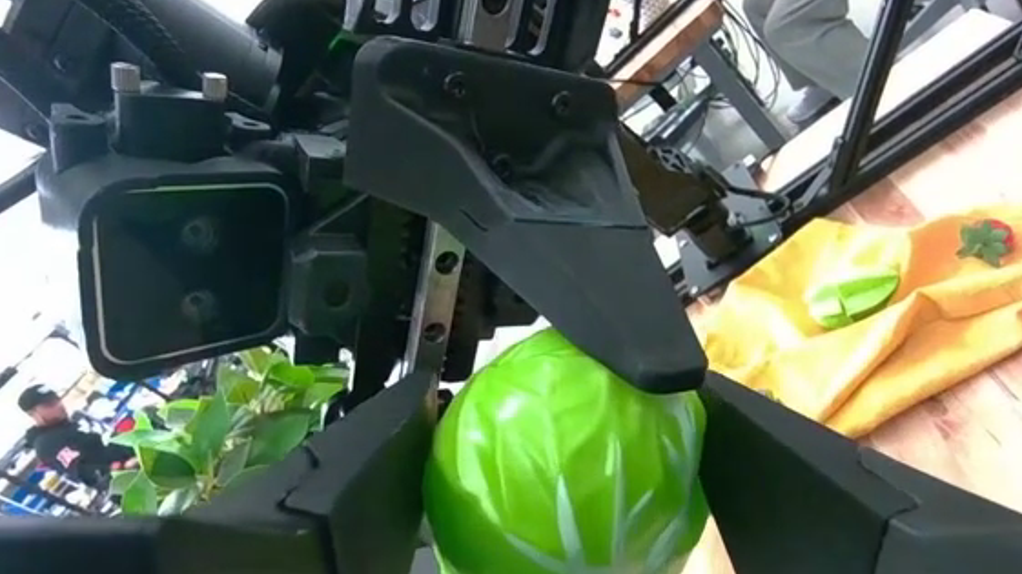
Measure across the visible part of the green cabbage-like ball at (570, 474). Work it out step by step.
Actual size: about 4.1 cm
Edge pixels: (425, 474), (696, 474)
Size in the image = 696 - 425 = 271 px
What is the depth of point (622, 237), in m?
0.11
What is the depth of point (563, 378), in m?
0.09
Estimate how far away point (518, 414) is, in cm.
8.6
